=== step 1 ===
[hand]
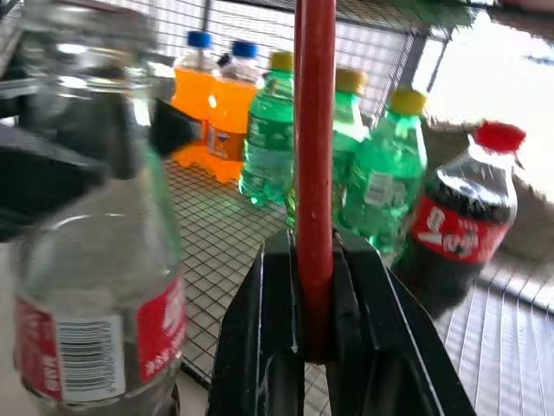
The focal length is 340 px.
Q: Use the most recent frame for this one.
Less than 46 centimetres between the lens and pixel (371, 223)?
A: yes
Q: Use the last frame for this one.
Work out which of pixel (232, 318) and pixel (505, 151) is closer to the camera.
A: pixel (232, 318)
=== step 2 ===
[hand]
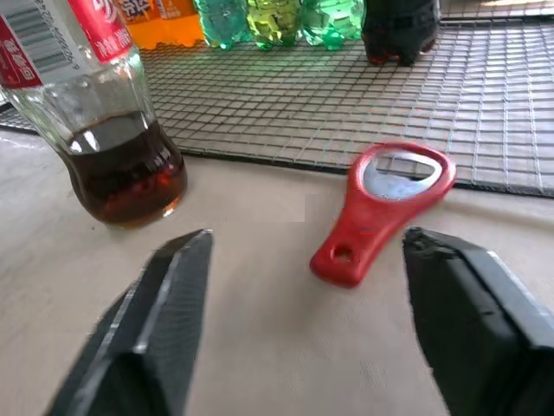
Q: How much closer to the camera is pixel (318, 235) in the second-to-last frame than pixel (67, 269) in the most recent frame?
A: 10.5 centimetres
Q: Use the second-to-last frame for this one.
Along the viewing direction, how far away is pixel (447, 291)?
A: around 24.8 centimetres
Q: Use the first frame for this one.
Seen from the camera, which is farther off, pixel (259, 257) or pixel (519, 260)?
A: pixel (519, 260)
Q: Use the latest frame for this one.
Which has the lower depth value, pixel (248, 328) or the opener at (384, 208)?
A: pixel (248, 328)
